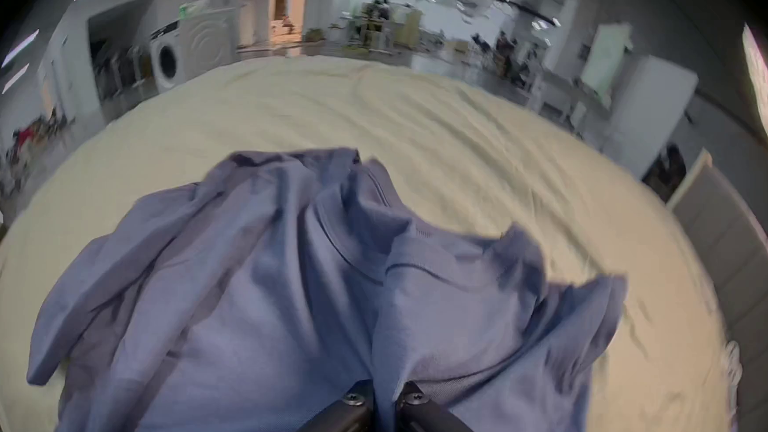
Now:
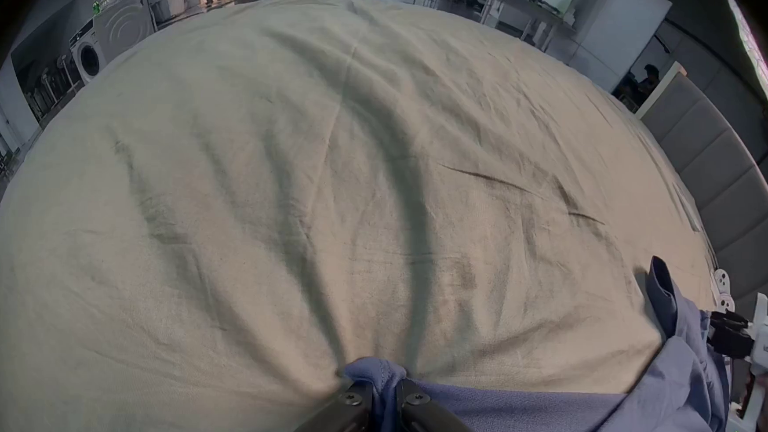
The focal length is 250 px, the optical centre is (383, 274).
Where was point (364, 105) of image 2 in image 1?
[573, 235]
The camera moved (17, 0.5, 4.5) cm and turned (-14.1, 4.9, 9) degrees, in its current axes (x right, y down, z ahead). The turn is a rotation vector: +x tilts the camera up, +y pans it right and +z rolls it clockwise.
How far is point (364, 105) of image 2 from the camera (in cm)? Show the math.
In image 1: (573, 235)
Lens distortion: too large to triangulate
Depth ~ 14.9 cm
